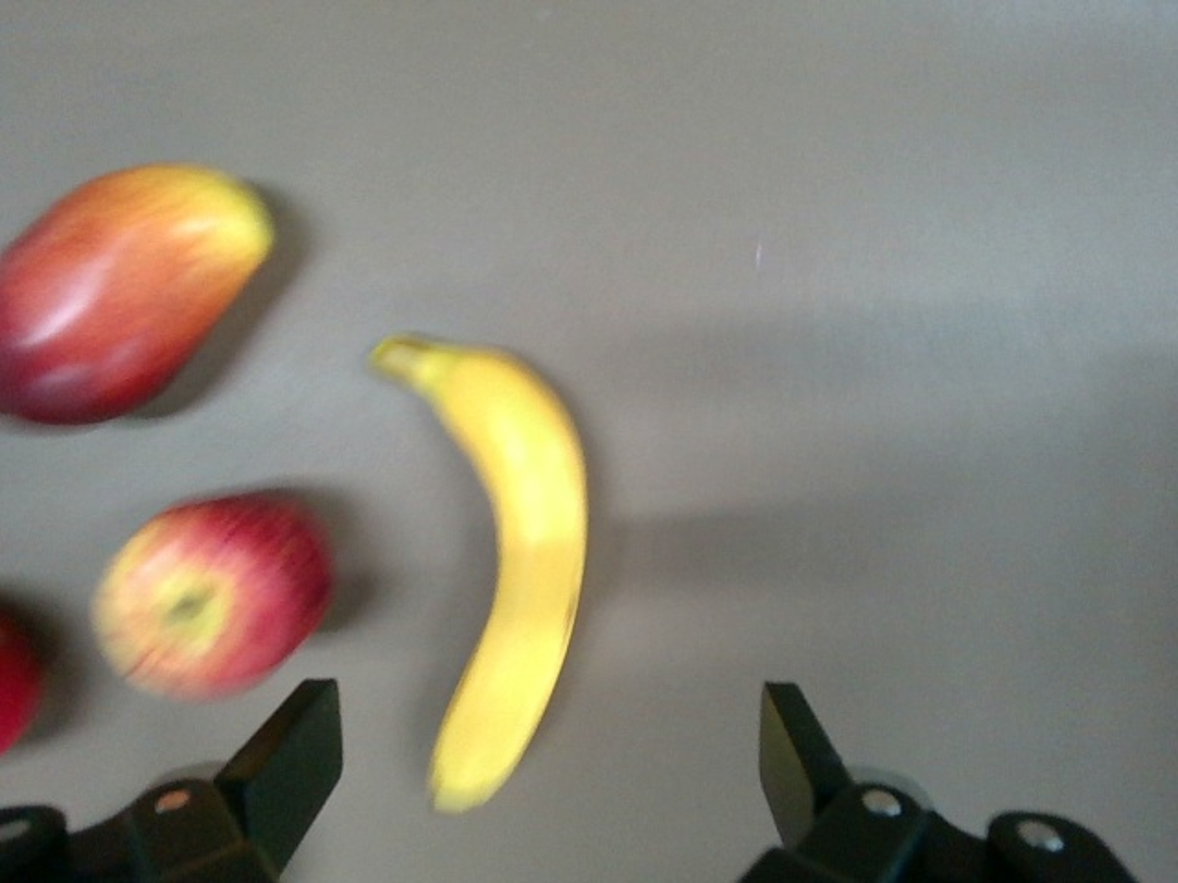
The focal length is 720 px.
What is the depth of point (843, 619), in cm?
31.3
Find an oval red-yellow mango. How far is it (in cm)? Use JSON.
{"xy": [120, 286], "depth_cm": 23.6}
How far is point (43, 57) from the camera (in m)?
0.277
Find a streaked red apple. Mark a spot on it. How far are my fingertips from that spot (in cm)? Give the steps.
Where the fingertips would meet: pixel (550, 719), depth ≈ 16.4 cm
Streaked red apple: pixel (214, 595), depth ≈ 23.8 cm
Ahead = object depth − fingertip depth = 23.8 − 16.4 = 7.4 cm
Right of the fingertips ≈ -11.7 cm
Down from the fingertips ≈ -1.3 cm
Total distance = √(ahead² + right² + down²) = √(7.4² + (-11.7)² + (-1.3)²) = 13.9 cm
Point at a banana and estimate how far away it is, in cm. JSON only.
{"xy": [519, 552], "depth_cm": 27.0}
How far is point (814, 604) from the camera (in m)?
0.312
